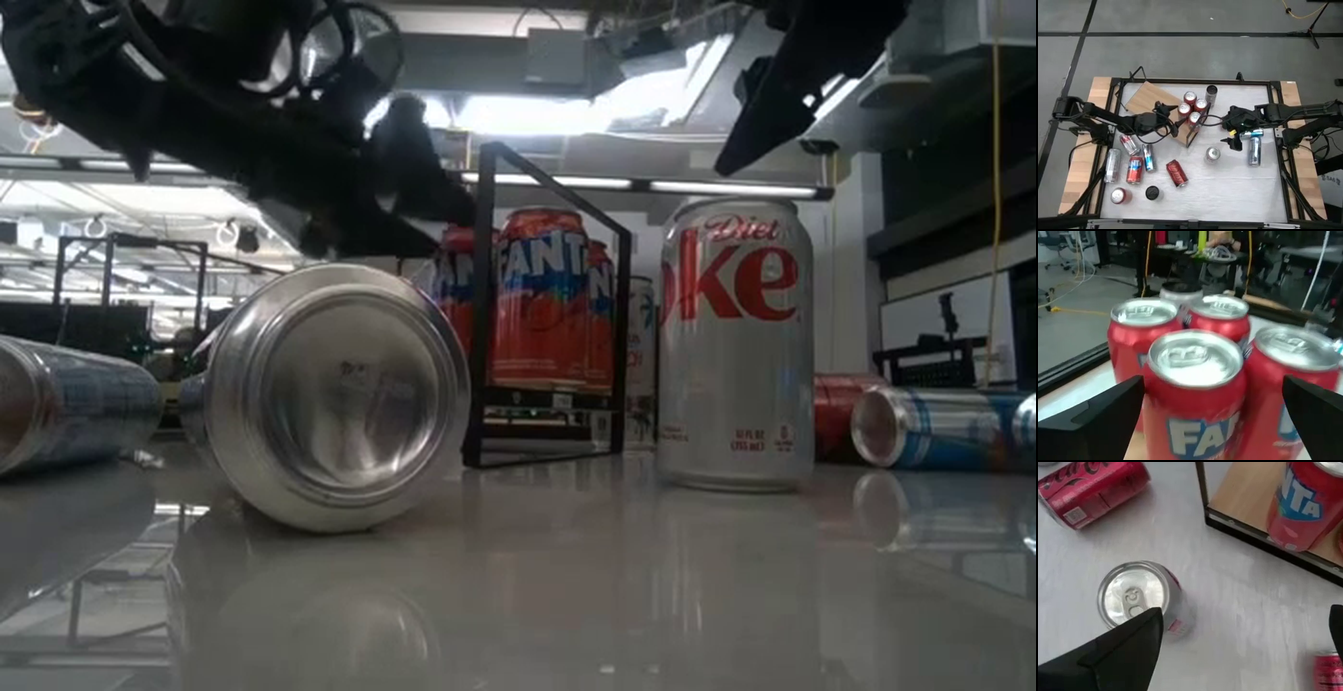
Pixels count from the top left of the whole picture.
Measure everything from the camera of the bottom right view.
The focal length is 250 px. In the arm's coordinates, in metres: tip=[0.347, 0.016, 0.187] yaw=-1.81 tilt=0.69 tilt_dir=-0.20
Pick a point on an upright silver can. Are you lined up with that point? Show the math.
Upright silver can: pixel (1135, 598)
Where the gripper would land if lowered vertically: (1236, 649)
Offset right in the image ≈ -0.077 m
Offset up in the image ≈ 0.029 m
Image right, in the arm's axes = (cos(yaw), sin(yaw)) = (cos(-1.81), sin(-1.81)) = (-0.237, -0.972)
Image up, in the arm's axes = (-sin(yaw), cos(yaw)) = (0.972, -0.237)
Move = offset right × image right + offset up × image up = -0.077 × (-0.237, -0.972) + 0.029 × (0.972, -0.237) = (0.046, 0.068) m
Goal = tip + move = (0.347, 0.016) + (0.046, 0.068) = (0.393, 0.084) m
Distance to move = √(0.046² + 0.068²) = 0.082 m
Lined up (within 0.02 m)? 0.082 ≥ 0.02, so no
